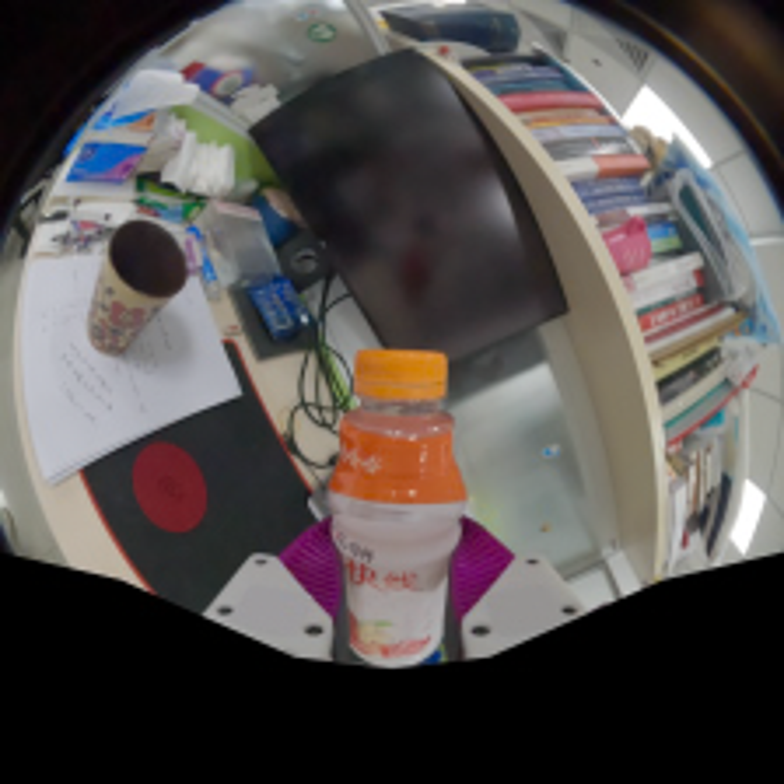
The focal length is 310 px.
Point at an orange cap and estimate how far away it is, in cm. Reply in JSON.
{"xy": [404, 372], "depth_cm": 10.3}
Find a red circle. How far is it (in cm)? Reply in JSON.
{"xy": [197, 488], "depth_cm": 24.6}
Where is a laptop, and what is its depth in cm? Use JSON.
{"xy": [414, 204], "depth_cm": 38.9}
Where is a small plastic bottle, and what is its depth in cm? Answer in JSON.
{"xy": [400, 509], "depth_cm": 9.5}
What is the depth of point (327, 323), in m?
0.586
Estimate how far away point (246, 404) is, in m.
0.370
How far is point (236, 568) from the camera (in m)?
0.240
